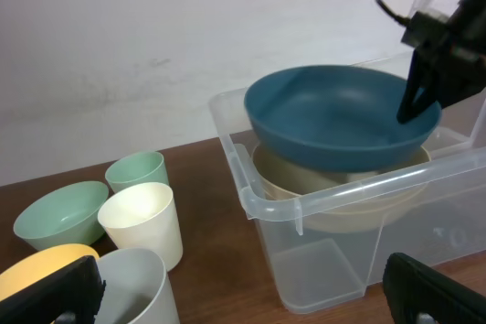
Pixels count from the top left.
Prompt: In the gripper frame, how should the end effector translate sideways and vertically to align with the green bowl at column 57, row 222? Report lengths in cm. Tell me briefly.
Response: The gripper should go 27.8 centimetres left and 19.4 centimetres down.

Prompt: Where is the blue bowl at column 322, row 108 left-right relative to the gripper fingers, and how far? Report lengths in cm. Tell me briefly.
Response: About 10.1 centimetres right, I think.

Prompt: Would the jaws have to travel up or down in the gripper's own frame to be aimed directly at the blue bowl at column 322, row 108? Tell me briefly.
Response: Move the gripper down.

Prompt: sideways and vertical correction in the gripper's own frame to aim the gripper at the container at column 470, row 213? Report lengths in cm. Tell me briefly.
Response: Move the gripper 18.5 centimetres right and 6.9 centimetres down.

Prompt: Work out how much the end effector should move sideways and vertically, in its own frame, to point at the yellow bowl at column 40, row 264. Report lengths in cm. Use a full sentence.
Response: It's 21.9 centimetres left and 16.1 centimetres down in the gripper's frame.

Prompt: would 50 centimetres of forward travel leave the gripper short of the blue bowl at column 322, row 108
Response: No

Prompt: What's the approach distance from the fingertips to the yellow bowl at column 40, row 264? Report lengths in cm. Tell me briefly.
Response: 16.4 centimetres more.

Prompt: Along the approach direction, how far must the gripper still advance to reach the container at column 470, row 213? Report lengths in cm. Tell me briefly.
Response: The container at column 470, row 213 is 12.9 centimetres ahead.

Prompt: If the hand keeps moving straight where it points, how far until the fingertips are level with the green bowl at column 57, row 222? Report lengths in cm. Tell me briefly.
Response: Roughly 28.0 centimetres ahead of the tips.

